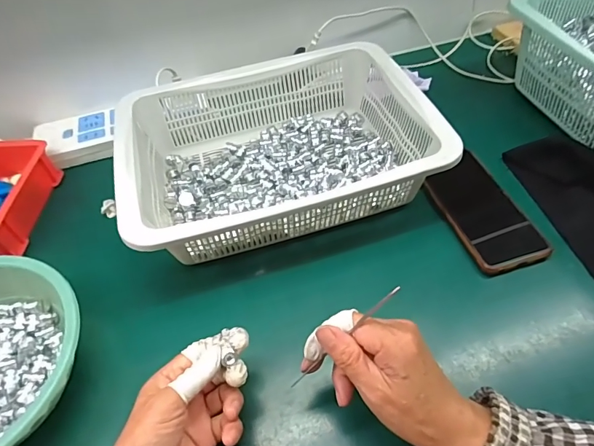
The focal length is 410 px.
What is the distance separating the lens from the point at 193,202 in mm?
461

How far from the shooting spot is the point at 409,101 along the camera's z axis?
448mm

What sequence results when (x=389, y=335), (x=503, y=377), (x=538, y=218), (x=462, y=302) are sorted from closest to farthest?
(x=389, y=335)
(x=503, y=377)
(x=462, y=302)
(x=538, y=218)

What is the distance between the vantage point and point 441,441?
257 millimetres

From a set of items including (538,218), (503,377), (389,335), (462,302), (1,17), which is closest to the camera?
(389,335)

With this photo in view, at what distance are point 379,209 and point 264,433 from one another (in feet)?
0.805

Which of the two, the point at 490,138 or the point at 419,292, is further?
the point at 490,138

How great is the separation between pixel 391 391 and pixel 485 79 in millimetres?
532

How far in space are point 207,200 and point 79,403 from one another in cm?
23.5

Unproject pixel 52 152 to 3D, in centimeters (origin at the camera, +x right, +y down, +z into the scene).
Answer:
(-31.4, -9.0, 52.8)

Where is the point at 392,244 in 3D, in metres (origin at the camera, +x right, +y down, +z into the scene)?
(0.103, 0.023, 0.442)

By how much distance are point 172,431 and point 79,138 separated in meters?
0.425

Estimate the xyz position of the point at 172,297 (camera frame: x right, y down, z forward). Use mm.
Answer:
(-129, 78, 427)

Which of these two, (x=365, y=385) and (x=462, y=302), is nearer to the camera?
(x=365, y=385)

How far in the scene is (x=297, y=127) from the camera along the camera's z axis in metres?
0.544

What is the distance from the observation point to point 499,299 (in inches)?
15.24

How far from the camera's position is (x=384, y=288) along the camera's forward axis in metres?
0.409

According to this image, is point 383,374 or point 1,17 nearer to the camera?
point 383,374

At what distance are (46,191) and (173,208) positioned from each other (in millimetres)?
174

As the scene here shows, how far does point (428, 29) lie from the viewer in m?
0.641

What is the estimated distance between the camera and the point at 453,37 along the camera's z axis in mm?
632

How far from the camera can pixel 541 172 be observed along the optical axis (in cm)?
47.5
